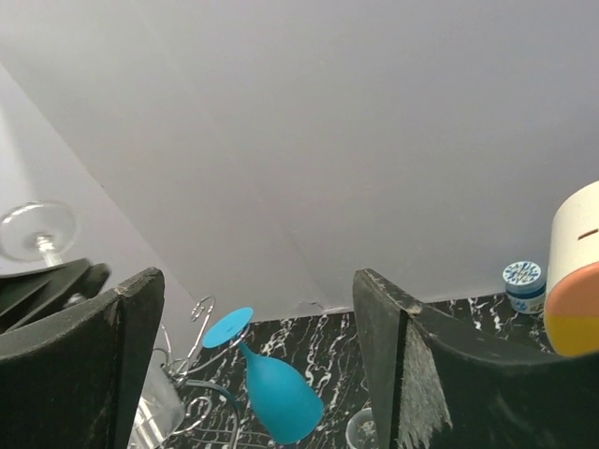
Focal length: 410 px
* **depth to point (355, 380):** 779mm
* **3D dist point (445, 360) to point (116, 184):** 1033mm
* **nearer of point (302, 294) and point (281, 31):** Point (281, 31)
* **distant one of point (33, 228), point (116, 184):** Point (116, 184)
